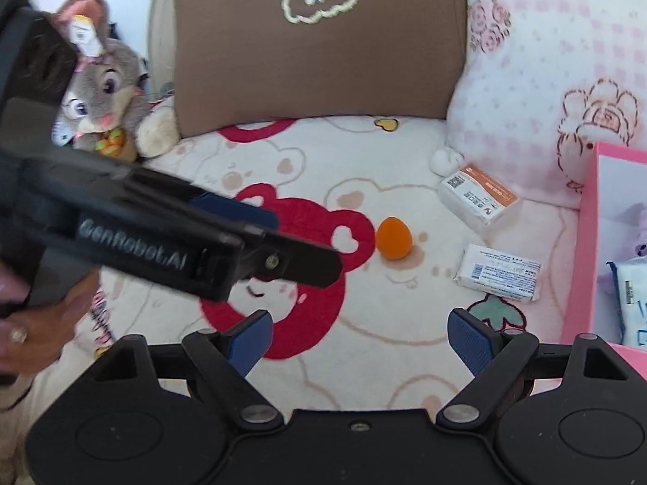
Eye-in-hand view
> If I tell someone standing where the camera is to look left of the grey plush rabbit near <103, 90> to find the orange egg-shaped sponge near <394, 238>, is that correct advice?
no
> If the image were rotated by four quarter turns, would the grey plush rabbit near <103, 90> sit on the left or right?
left
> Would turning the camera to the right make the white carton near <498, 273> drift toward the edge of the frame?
no
